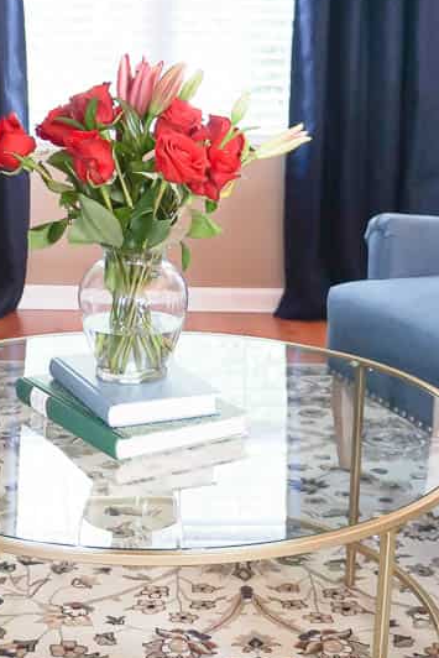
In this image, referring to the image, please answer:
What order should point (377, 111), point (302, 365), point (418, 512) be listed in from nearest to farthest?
1. point (418, 512)
2. point (302, 365)
3. point (377, 111)

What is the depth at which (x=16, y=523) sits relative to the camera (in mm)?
1514

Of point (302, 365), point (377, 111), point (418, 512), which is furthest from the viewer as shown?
point (377, 111)

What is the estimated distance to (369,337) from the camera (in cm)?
266

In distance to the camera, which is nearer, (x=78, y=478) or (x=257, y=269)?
(x=78, y=478)

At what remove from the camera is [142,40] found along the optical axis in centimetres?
432

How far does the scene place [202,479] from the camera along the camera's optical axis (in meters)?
1.66

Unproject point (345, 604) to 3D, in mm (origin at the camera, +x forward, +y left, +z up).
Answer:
(2225, -233, -512)

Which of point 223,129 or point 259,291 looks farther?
point 259,291

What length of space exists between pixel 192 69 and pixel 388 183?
85cm

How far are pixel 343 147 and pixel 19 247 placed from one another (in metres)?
1.26

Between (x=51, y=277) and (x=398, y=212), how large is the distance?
1361 millimetres

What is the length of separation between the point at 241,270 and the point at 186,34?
3.06 ft

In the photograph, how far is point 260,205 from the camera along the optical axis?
4473 mm

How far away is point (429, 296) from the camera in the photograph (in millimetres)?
2645

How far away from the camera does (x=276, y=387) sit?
6.89 feet

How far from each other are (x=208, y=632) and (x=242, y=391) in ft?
1.46

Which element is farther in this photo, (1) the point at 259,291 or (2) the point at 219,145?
(1) the point at 259,291

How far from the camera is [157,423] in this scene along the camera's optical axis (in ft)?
5.83

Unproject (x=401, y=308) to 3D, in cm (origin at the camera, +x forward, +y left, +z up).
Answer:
(260, -40, 5)

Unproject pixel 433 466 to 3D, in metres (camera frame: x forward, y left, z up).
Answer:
(1.76, -0.32, -0.20)

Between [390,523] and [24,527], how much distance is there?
48cm

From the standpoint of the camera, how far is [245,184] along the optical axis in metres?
4.44
